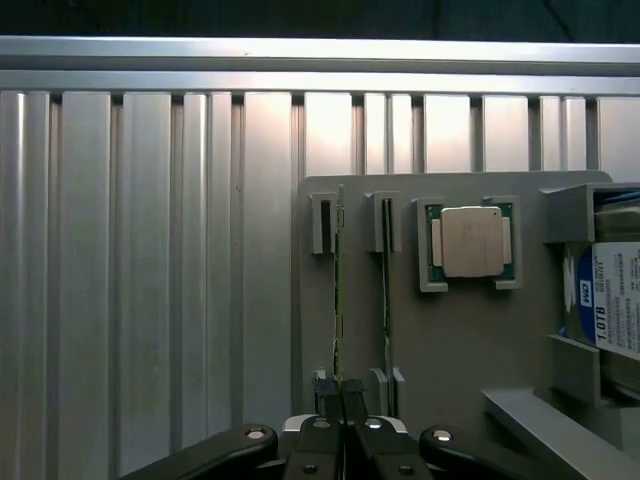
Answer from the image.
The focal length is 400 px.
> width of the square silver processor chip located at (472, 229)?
3.8 cm
